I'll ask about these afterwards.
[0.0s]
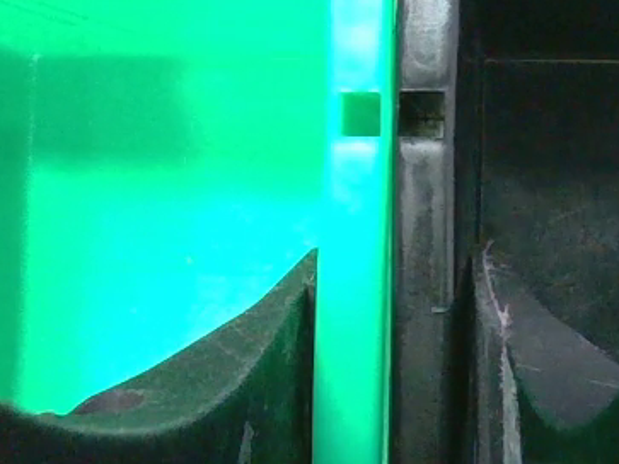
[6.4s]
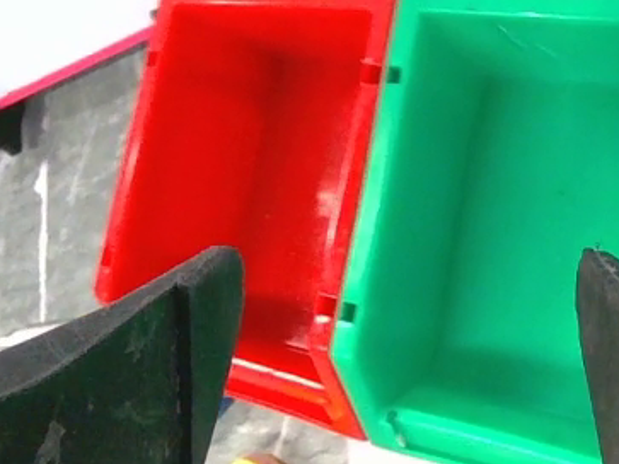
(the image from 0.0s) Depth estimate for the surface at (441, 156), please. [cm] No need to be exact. 11 cm
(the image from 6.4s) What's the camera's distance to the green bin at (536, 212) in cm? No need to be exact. 32 cm
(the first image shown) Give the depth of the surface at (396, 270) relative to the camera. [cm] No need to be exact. 11 cm
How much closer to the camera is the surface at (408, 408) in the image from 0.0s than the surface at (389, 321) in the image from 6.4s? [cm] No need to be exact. 17 cm
